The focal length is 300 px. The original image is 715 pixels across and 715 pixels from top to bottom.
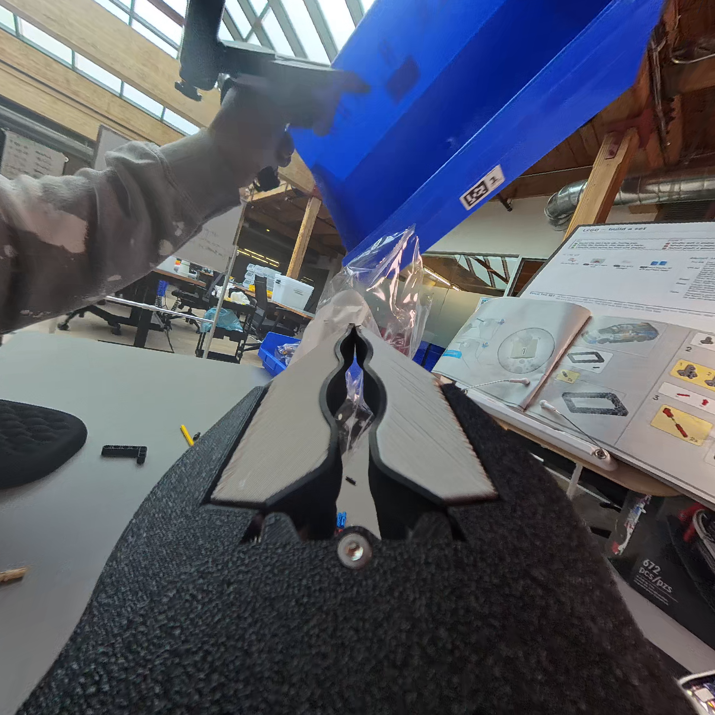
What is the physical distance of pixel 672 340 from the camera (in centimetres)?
37.4

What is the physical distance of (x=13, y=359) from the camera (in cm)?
44.8

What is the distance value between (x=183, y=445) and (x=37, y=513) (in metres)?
0.15

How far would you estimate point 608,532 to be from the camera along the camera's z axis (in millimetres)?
1544

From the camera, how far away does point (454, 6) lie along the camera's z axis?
1.025 ft

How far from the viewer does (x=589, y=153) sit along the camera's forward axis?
10.885ft

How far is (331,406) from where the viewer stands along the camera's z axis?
10.2 centimetres

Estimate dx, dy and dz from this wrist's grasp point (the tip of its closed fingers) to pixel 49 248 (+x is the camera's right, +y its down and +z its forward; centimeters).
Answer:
(-26.9, -8.1, 10.9)

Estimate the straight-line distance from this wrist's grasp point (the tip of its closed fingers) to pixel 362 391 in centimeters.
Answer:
3.4

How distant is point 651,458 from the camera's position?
325 millimetres

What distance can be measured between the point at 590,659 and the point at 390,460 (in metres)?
0.04

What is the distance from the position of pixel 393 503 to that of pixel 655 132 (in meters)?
3.73

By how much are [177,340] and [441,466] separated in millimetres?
3938

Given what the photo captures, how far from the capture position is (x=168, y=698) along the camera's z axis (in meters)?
0.04

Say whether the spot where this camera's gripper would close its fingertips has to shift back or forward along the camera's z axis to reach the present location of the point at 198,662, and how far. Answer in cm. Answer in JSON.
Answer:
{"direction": "back", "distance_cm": 11.3}

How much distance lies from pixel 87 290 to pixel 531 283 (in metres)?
0.66

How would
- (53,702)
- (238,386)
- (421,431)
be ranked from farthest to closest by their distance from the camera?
1. (238,386)
2. (421,431)
3. (53,702)

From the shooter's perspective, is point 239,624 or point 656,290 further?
point 656,290

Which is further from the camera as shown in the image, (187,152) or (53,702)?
(187,152)

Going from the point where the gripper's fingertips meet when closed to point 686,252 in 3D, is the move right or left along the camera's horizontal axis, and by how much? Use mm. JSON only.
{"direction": "right", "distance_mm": 504}

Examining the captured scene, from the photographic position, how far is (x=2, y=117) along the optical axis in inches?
176.87

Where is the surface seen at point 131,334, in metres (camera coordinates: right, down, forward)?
(-2.313, -0.234, 3.066)

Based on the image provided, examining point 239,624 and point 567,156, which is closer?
point 239,624

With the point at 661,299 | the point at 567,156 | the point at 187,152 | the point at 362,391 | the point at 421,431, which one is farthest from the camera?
the point at 567,156

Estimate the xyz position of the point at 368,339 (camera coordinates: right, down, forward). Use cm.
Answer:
(0.5, -0.7, 12.1)

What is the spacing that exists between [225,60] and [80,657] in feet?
1.30

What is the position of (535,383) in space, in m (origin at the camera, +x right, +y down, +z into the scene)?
(0.262, 0.039, 0.442)
